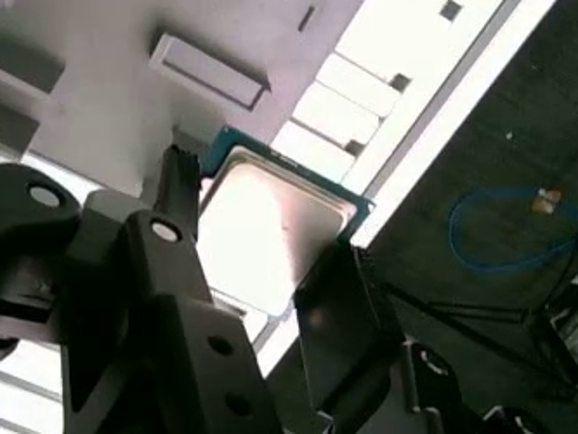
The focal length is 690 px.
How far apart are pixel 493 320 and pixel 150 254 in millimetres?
1502

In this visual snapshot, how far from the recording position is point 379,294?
0.461ft

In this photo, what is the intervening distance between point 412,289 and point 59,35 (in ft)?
4.068

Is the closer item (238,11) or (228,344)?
(228,344)

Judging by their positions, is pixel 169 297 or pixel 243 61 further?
pixel 243 61

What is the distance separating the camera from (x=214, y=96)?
0.332 metres

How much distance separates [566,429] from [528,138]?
0.787 meters

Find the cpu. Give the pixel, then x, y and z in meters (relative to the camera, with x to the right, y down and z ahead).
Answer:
(269, 233), at (-0.004, 0.004, 0.147)

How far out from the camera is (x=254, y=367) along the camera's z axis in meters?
0.087

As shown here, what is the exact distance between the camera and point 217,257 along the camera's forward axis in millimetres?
148

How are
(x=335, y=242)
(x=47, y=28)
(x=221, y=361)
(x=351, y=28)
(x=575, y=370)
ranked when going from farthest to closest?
(x=575, y=370) > (x=351, y=28) > (x=47, y=28) > (x=335, y=242) > (x=221, y=361)

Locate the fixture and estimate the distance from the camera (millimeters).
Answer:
(91, 4), 316 millimeters

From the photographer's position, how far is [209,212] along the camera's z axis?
143mm

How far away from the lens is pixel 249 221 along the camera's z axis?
145 millimetres

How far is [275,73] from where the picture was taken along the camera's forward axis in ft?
1.121

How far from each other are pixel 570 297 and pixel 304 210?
4.479 ft

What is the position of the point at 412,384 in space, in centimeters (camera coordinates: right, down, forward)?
(2.0, 2.7, 11.1)

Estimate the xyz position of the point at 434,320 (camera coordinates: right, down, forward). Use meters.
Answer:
(0.305, 0.221, 1.481)

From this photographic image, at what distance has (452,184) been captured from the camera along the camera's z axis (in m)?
1.372
